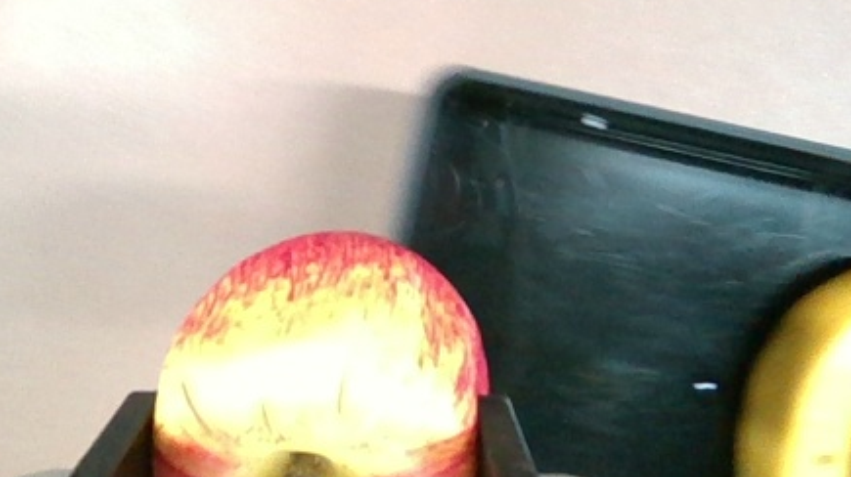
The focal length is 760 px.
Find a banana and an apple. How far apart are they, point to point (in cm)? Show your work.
Banana: at (842, 339), depth: about 31.4 cm
Apple: at (325, 378), depth: about 13.0 cm
Gap in the image plane: about 21.0 cm
Depth gap = 31.4 - 13.0 = 18.4 cm
Distance = sqrt(gap in the image plane^2 + depth gap^2) = sqrt(21.0^2 + 18.4^2) = 27.9 cm
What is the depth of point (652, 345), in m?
0.356
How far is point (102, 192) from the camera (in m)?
0.379
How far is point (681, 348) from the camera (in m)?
0.355
